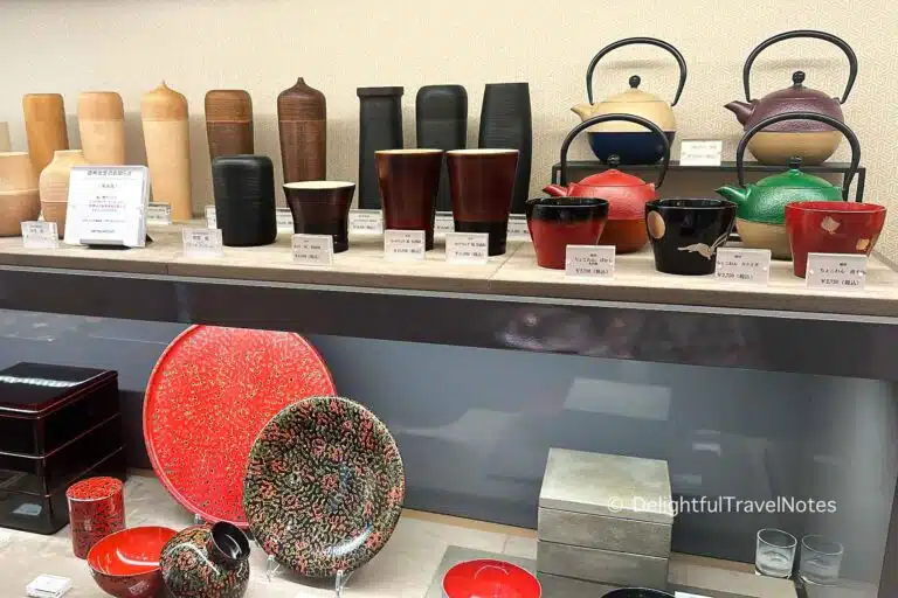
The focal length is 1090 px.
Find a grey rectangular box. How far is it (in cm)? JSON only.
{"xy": [602, 565], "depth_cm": 140.8}
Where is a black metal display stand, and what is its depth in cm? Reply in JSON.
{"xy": [725, 167], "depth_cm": 138.3}
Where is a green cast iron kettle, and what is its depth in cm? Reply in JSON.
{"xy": [782, 189], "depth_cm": 121.0}
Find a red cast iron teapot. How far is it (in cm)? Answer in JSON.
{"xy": [616, 188], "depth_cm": 126.0}
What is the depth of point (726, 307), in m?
1.12
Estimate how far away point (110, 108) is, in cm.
159.9
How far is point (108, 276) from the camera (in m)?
1.28
